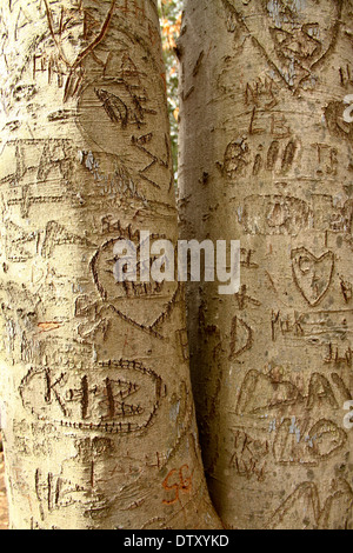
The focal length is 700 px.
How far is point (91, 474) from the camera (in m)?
1.092
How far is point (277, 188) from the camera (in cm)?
120.7
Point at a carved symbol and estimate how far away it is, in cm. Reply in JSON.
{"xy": [94, 397], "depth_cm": 108.9}
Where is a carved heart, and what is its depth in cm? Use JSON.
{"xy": [131, 292], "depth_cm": 110.6}
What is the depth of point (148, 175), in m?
1.141
